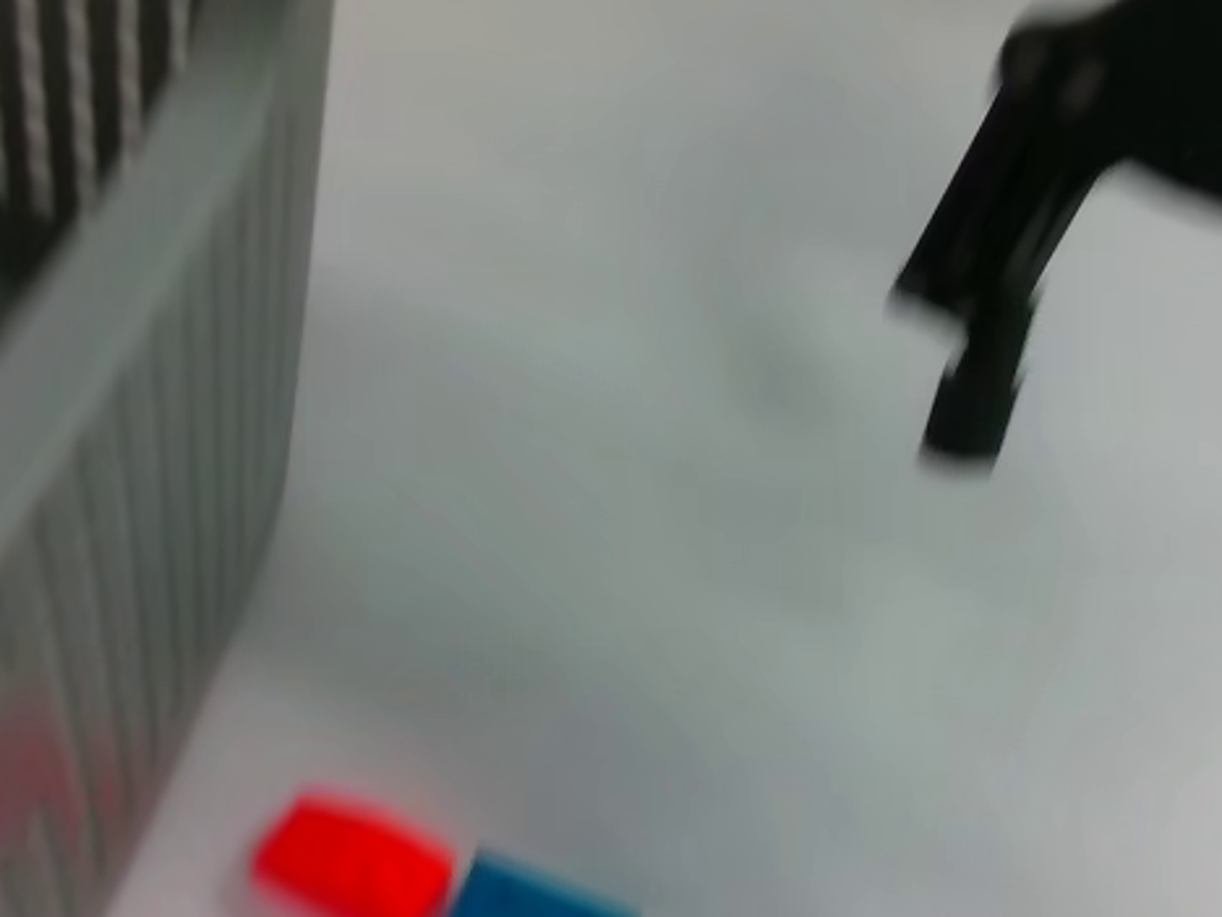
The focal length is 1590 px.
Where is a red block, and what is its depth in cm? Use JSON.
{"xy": [366, 871], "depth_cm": 27.2}
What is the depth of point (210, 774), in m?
0.293
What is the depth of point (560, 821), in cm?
30.1
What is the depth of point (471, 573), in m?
0.329
